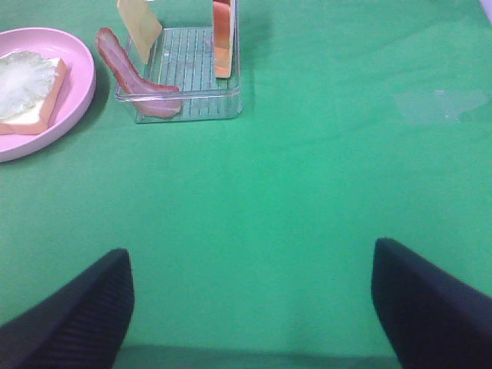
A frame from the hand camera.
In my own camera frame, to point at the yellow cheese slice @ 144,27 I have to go up.
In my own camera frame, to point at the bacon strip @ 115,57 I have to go up.
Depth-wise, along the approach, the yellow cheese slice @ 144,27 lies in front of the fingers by 41.2 cm.
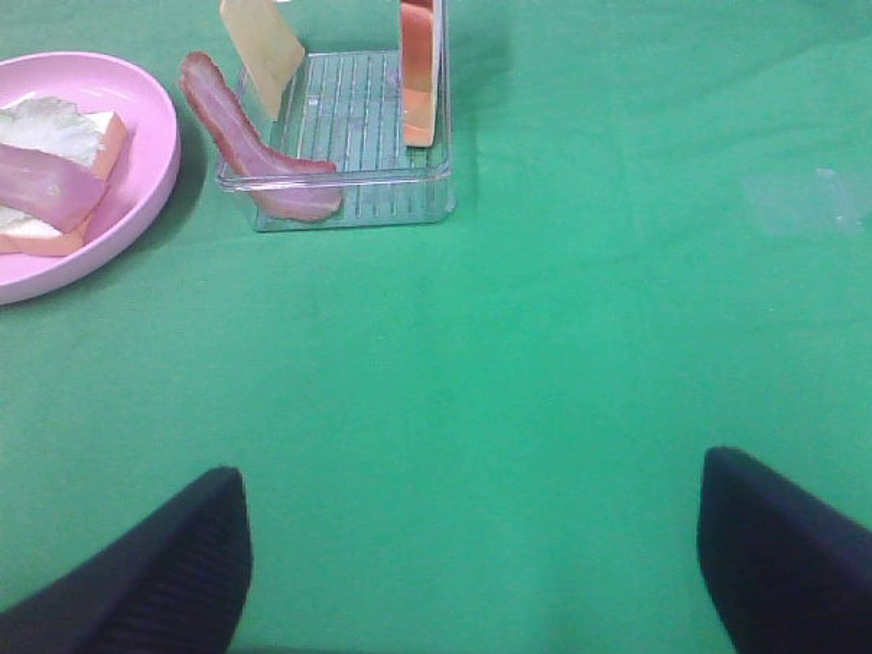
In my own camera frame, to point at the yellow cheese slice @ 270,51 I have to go up.
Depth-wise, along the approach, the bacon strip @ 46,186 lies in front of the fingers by 32.4 cm.
